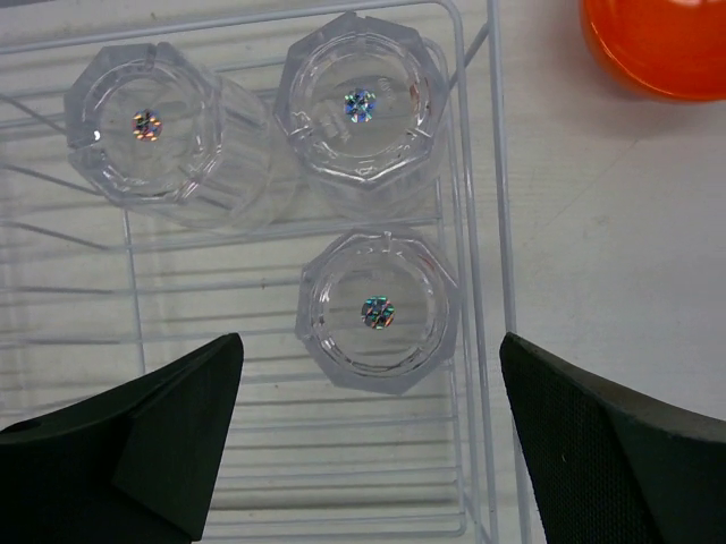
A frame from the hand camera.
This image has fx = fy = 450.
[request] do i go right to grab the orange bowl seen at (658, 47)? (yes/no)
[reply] yes
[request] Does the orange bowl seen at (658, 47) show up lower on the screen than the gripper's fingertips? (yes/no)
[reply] No.
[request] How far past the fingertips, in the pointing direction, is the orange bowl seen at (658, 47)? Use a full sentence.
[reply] Projected onto the approach axis, the distance from the fingertips to the orange bowl seen at (658, 47) comes to 17.5 cm.
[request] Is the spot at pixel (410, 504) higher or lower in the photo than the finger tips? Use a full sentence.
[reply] In the photo, the spot at pixel (410, 504) appears lower than the finger tips.
